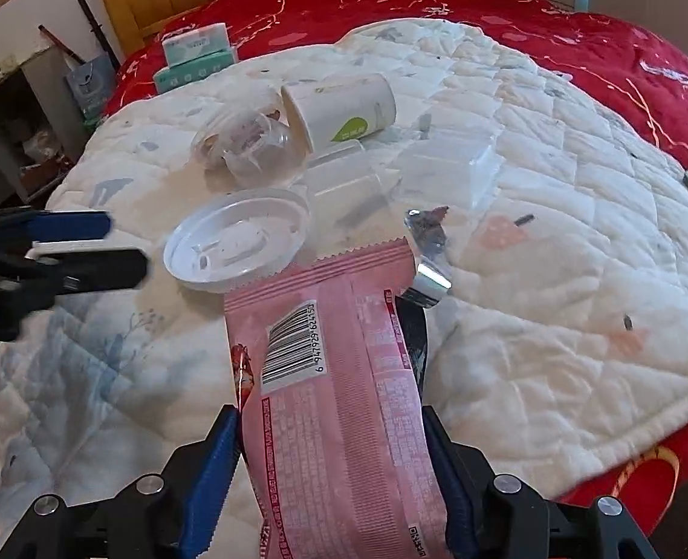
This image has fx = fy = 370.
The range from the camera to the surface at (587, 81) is 45 cm.
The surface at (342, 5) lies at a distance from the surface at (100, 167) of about 108 cm.
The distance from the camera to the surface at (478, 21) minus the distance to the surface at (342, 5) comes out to -26 cm.
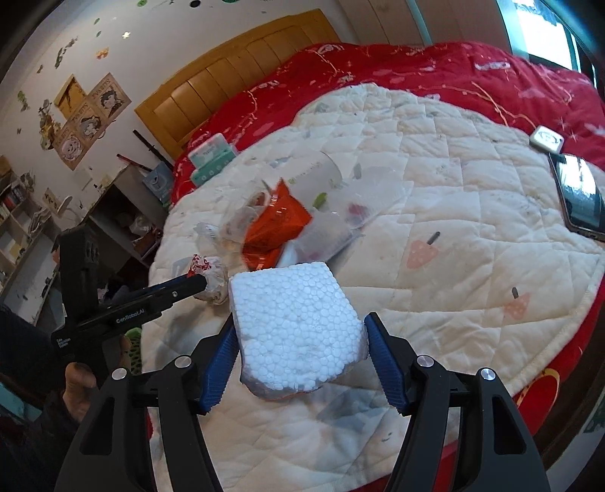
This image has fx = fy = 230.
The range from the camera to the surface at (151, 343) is 28 cm.
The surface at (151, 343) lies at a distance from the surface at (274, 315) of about 29 cm.
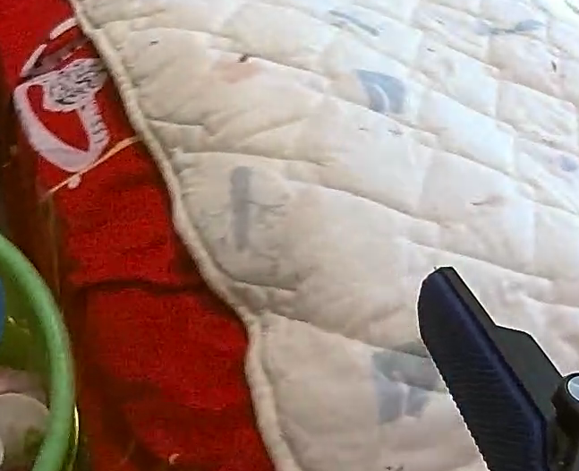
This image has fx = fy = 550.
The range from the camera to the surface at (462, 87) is 41 cm.
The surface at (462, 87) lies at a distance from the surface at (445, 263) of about 18 cm.
